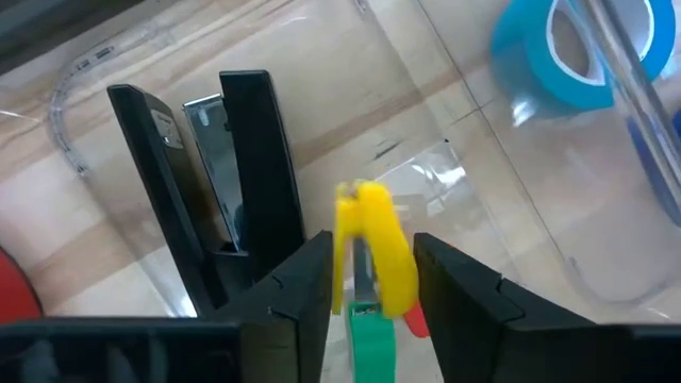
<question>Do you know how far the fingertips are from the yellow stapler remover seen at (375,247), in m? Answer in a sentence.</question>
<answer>The straight-line distance between the gripper tips and the yellow stapler remover seen at (375,247) is 0.019 metres.</answer>
